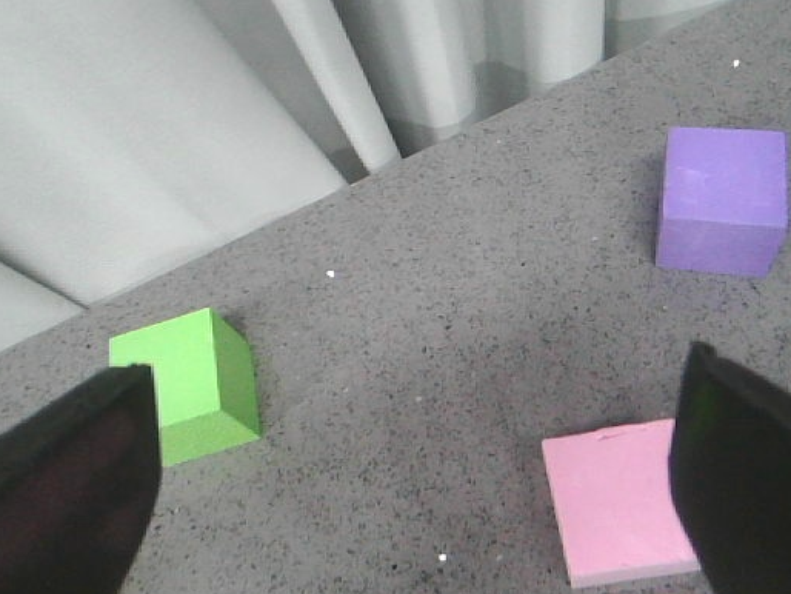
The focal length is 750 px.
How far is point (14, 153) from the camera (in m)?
0.396
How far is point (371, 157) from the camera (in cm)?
51.3
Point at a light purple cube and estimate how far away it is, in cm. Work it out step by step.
Pixel: (725, 203)
Edges: (718, 273), (732, 129)
Span in pixels = √((732 - 718)² + (273 - 129)²) = 145 px
True span ≈ 8.1 cm
Distance = focal length × true span / span in pixels = 750 × 8.1 / 145 = 41.9 cm
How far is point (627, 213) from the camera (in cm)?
46.3
